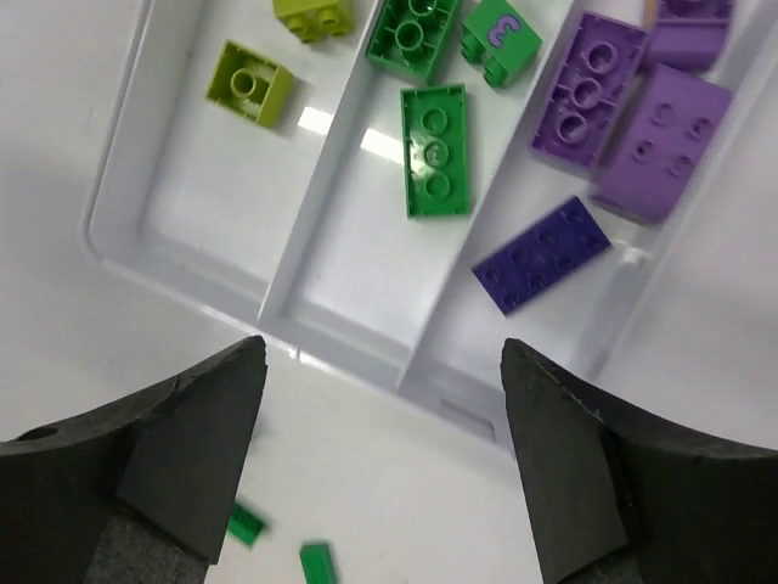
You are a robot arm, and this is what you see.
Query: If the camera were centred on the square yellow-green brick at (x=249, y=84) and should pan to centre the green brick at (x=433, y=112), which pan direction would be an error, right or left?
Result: left
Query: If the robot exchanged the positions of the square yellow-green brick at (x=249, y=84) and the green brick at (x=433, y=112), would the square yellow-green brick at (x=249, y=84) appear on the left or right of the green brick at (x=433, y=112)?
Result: right
